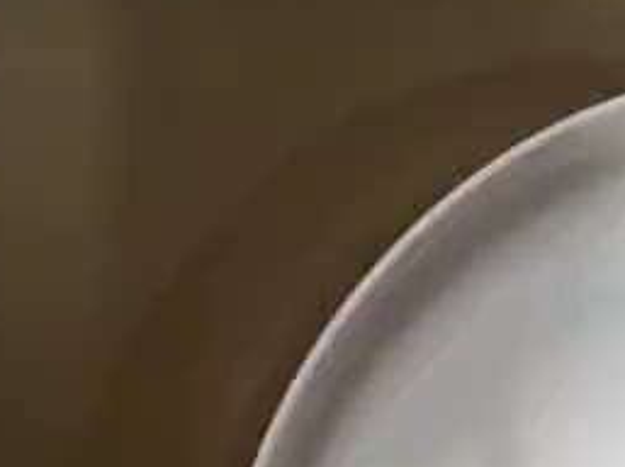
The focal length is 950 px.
- estimated depth of the spot at (134, 232): 148 mm
- estimated depth of the spot at (66, 35): 143 mm
- estimated depth of the spot at (460, 242): 149 mm
- estimated depth of the spot at (6, 402): 145 mm
- estimated depth of the spot at (346, 32): 156 mm
- estimated depth of the spot at (302, 288): 152 mm
- depth of the spot at (477, 91): 163 mm
